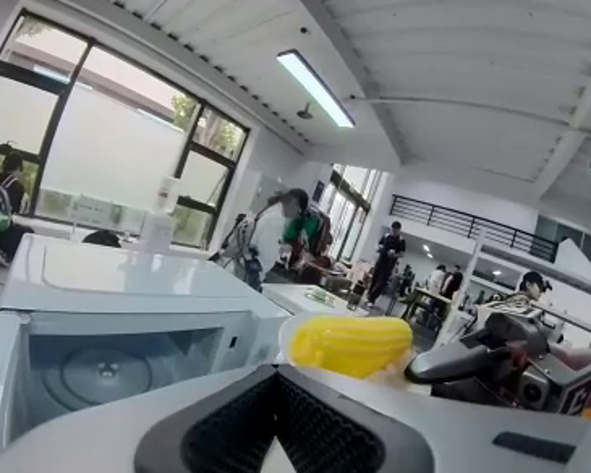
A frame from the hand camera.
Input: What distance is the microwave near (131, 298) from the camera at? Use meters. Format: JSON
Output: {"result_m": 0.28}
Input: Depth estimate for the turntable near (97, 376), please. Use meters. Format: JSON
Output: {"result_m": 0.32}
Input: What distance is the spot at (187, 31) from the camera at? Use meters. Format: JSON
Output: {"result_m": 2.16}
Input: What is the depth value of the spot at (382, 128)? Use meters. Format: JSON
Output: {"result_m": 2.77}
Input: Estimate depth: the spot at (342, 285). Use meters. Format: JSON
Output: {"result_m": 5.08}
Input: Determine the distance from the turntable near (97, 376) to the microwave near (131, 298). Use meters. Format: JSON
Output: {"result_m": 0.23}
